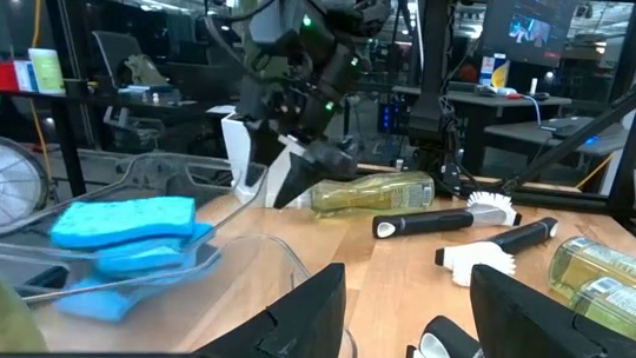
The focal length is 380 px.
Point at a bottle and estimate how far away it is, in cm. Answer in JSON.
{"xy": [389, 193], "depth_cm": 63.6}
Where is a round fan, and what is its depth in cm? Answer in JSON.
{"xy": [20, 171], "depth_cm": 176.0}
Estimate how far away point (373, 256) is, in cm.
50.9
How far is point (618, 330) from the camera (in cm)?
32.7
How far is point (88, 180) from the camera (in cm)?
252.6
